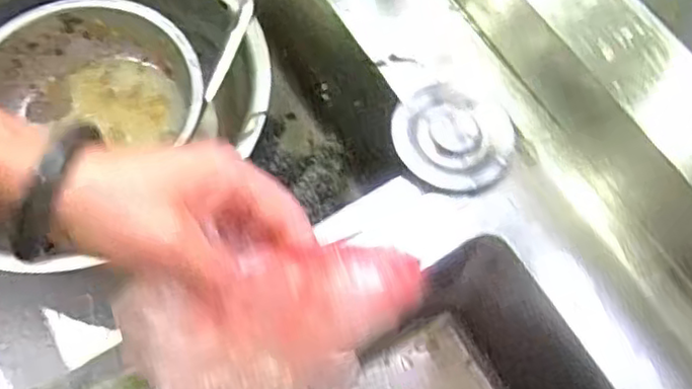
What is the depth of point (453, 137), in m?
0.468
